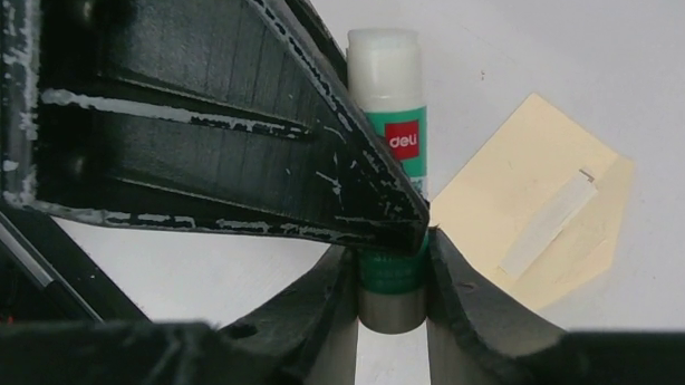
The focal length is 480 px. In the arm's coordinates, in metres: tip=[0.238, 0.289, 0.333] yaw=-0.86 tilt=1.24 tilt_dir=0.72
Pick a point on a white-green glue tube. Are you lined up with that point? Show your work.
White-green glue tube: at (385, 77)
Going straight down, the gripper lands at: (393, 239)
Offset right in the picture ≈ 0.000 m
Offset up in the picture ≈ 0.023 m
Picture right, in the arm's axes = (cos(yaw), sin(yaw)) = (cos(-0.86), sin(-0.86)) = (0.652, -0.758)
Picture up, in the arm's axes = (-sin(yaw), cos(yaw)) = (0.758, 0.652)
Move = offset right × picture right + offset up × picture up = 0.000 × (0.652, -0.758) + 0.023 × (0.758, 0.652) = (0.017, 0.015) m
New position = tip + move = (0.238, 0.289) + (0.017, 0.015) = (0.255, 0.304) m
Distance to move = √(0.017² + 0.015²) = 0.023 m
Lined up (within 0.02 m)? 0.023 ≥ 0.02, so no
